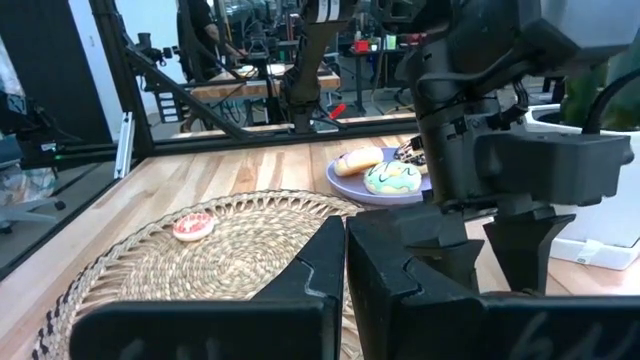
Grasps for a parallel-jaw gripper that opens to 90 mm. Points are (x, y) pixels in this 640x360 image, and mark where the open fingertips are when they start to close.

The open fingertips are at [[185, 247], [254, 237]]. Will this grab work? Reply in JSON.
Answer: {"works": false, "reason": "slips"}

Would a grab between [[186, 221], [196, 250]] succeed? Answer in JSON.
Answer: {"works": true}

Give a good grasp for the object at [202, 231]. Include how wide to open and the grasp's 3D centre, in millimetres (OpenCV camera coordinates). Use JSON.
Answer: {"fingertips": [[166, 242], [224, 225]], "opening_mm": 73, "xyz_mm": [-157, 67, 416]}

